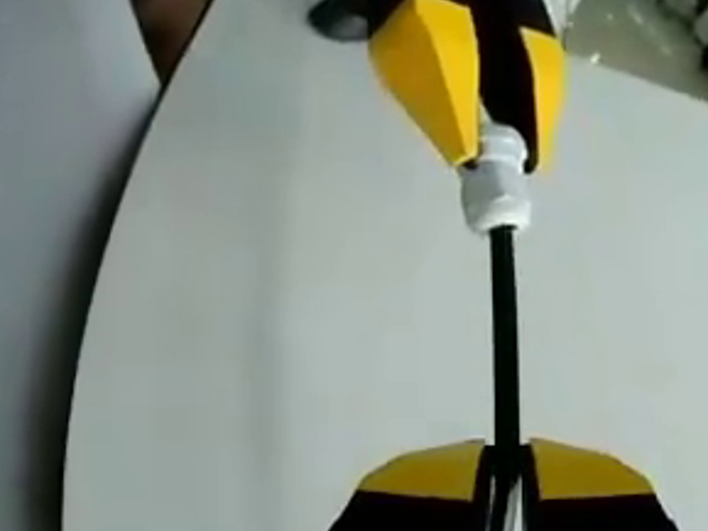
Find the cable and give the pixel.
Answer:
[503, 346]

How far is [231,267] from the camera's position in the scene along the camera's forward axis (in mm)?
301

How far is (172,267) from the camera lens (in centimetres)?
29.1

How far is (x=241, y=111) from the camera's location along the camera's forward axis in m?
0.38

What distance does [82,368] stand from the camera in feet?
0.80

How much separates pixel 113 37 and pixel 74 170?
0.10 metres

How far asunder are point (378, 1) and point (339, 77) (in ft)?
1.01

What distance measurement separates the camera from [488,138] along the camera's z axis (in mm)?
136

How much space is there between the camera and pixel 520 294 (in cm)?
33.7

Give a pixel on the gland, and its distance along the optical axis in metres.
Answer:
[496, 189], 0.132 metres

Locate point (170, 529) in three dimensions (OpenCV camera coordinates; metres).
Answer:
(-0.092, 0.122, 0.210)

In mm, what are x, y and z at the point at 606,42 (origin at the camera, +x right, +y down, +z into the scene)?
(1438, -1302, 2571)

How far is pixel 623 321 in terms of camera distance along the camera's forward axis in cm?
34.1

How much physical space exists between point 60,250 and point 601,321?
1.176 feet

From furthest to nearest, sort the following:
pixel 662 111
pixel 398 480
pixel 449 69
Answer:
pixel 662 111, pixel 449 69, pixel 398 480

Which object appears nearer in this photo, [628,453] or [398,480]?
[398,480]

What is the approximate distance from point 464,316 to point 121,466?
21.8 cm

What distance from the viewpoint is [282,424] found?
25.5 cm

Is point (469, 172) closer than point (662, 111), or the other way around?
point (469, 172)
